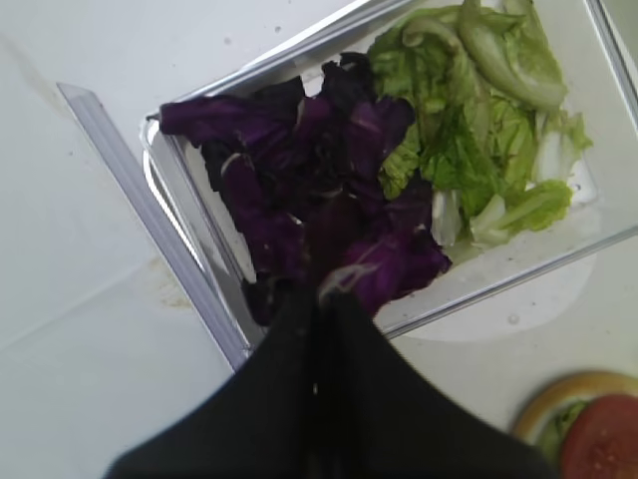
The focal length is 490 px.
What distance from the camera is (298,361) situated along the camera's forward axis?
0.279 ft

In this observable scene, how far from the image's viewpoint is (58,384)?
0.272 metres

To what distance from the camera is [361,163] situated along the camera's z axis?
0.237 meters

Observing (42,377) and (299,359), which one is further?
(42,377)

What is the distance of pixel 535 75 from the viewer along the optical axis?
22.6cm

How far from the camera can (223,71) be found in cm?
24.9

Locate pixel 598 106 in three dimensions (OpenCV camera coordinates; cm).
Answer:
(14.1, -5.6, 24.9)

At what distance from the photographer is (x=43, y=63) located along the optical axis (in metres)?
0.253

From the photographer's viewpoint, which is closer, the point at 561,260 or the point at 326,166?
the point at 326,166

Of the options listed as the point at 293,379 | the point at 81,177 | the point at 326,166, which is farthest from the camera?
the point at 81,177

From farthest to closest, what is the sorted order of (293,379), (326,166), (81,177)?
(81,177) > (326,166) > (293,379)

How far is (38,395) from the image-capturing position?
273 mm

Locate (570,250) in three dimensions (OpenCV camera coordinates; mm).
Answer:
(132, 18, 259)

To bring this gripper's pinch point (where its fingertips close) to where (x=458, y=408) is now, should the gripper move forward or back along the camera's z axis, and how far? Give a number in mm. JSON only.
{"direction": "back", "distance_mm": 52}

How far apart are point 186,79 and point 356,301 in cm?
18.3

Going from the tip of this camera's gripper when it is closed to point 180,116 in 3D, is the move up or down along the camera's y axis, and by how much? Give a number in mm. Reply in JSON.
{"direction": "up", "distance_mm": 70}

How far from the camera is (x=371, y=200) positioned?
0.801 feet

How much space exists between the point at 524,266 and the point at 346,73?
0.451 ft

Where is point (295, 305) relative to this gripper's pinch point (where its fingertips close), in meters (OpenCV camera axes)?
(-0.006, -0.008, -0.013)

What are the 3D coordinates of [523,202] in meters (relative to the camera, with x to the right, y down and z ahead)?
(0.098, -0.007, 0.236)

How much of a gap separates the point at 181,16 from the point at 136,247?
0.400 ft

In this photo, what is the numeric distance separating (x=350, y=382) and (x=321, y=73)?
0.641 ft

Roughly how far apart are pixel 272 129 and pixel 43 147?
0.130 m

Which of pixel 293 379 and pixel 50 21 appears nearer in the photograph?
pixel 293 379

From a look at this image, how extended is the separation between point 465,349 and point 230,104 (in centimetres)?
17.6

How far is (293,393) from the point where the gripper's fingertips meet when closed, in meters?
0.047

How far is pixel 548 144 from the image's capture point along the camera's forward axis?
244 millimetres
